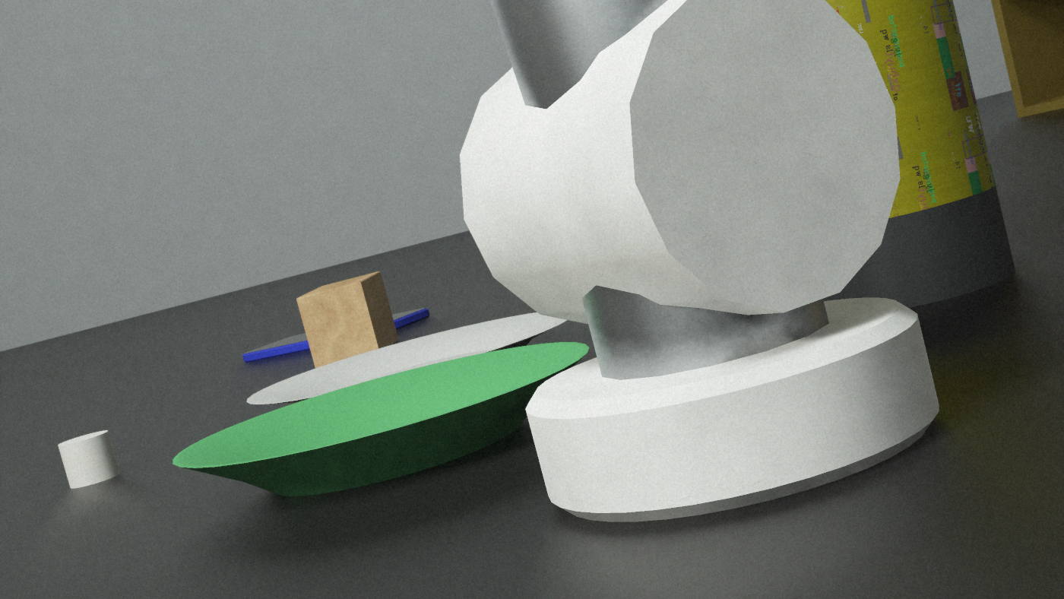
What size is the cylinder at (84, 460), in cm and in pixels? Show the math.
Real size ≈ 2.5 cm
Opposite edges: (64, 466), (113, 452)
Apparent size = sqrt((113 - 64)^2 + (466 - 452)^2) = 51 px
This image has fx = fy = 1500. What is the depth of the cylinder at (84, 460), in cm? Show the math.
Distance = focal length * real size / apparent size = 1500 * 2.5 / 51 = 73.5 cm
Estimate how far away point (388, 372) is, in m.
0.893
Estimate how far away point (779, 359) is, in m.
0.394
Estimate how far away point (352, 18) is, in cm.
337.9
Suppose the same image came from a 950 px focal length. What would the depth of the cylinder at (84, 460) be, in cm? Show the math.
Distance = focal length * real size / apparent size = 950 * 2.5 / 51 = 46.6 cm
